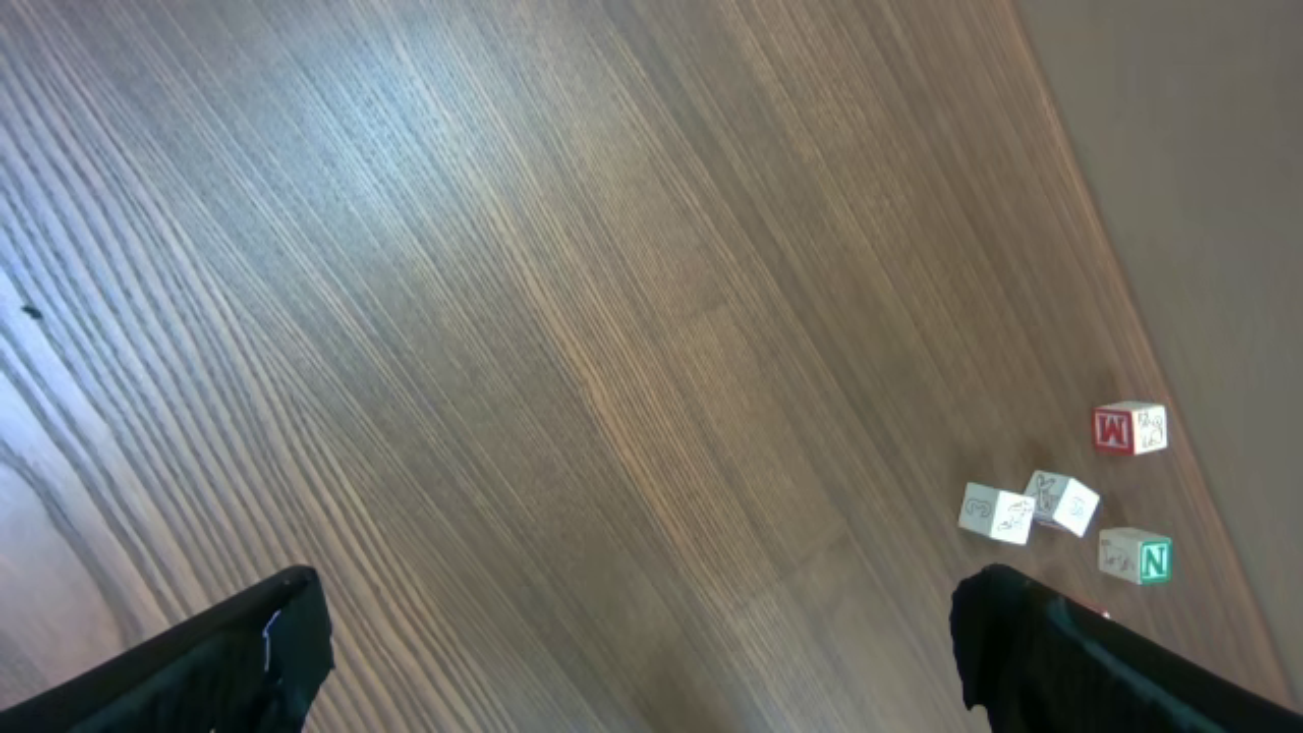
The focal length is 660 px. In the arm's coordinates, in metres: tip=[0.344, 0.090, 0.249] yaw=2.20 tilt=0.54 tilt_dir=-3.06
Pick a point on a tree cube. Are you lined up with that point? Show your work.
Tree cube: pixel (998, 512)
Going straight down, the gripper lands at: (502, 429)
Gap right in the picture ~ 0.299 m
Gap up in the picture ~ -0.055 m
Picture right, in the arm's axes = (cos(yaw), sin(yaw)) = (cos(2.20), sin(2.20)) = (-0.589, 0.808)
Picture up, in the arm's axes = (-sin(yaw), cos(yaw)) = (-0.808, -0.589)
Move = gap right * picture right + gap up * picture up = 0.299 * (-0.589, 0.808) + (-0.055) * (-0.808, -0.589) = (-0.132, 0.274) m
New position = tip + move = (0.344, 0.090) + (-0.132, 0.274) = (0.212, 0.364) m
Distance to move = sqrt((-0.132)**2 + 0.274**2) = 0.304 m
Lined up (within 0.02 m)? 0.304 >= 0.02, so no
